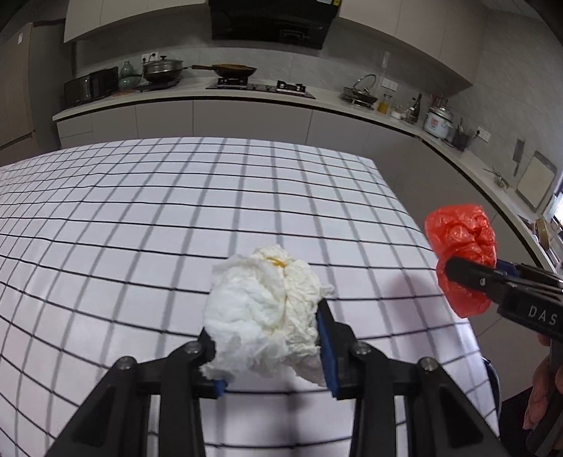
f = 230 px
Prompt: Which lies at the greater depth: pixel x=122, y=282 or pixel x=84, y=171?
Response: pixel x=84, y=171

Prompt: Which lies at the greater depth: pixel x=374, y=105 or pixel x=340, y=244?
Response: pixel x=374, y=105

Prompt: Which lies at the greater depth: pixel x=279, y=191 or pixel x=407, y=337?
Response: pixel x=279, y=191

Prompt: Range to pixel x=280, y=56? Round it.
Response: 152 cm

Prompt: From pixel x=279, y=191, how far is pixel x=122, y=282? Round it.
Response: 22 cm

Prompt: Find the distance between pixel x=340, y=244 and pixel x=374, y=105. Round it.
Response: 197 cm

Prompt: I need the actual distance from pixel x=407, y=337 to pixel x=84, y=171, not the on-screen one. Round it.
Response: 52 cm

